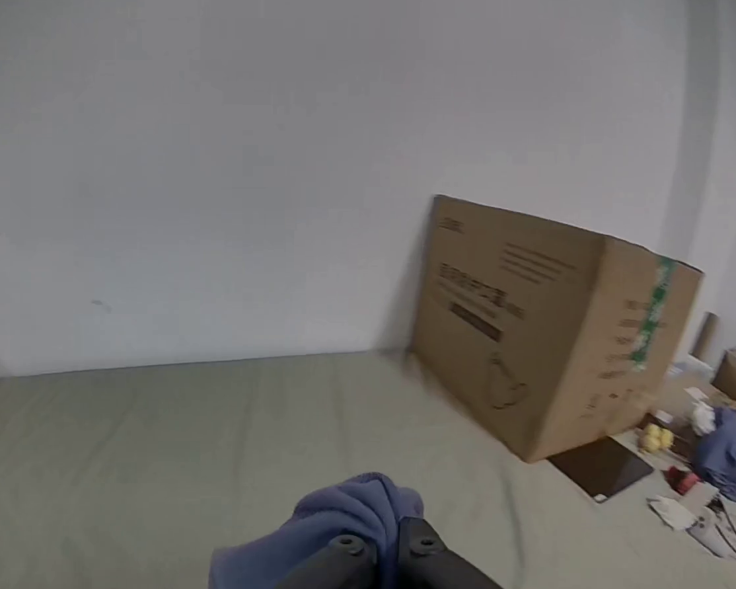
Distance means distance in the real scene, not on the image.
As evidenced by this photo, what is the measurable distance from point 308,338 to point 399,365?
0.281 m

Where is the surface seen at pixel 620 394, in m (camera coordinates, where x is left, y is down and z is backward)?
(-0.618, 0.226, -0.756)

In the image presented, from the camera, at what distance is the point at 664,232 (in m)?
1.603

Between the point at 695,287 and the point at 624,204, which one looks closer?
the point at 695,287

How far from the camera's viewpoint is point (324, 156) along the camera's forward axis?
3.109ft

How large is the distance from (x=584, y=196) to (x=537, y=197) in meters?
0.270

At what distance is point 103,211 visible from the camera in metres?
0.776

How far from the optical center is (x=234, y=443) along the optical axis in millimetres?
660

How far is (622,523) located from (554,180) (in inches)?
44.82

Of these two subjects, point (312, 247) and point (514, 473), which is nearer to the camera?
point (514, 473)

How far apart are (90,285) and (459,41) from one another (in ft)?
3.985

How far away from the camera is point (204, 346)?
0.975 meters

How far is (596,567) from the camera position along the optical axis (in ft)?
1.390

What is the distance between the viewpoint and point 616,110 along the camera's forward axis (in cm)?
122.0

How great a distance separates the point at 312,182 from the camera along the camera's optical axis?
3.154 ft

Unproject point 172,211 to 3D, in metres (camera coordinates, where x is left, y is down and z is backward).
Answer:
(0.482, -0.220, -0.849)

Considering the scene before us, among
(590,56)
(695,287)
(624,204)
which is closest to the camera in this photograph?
(695,287)

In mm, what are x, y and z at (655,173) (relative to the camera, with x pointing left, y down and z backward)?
(-1366, -655, -1423)

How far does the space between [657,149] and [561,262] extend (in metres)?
1.387

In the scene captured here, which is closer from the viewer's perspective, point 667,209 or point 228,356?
point 228,356

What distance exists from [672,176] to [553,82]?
3.328 ft

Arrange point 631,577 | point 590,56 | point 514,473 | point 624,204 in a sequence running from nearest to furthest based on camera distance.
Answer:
point 631,577 → point 514,473 → point 590,56 → point 624,204

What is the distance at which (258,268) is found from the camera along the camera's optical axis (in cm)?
97.5
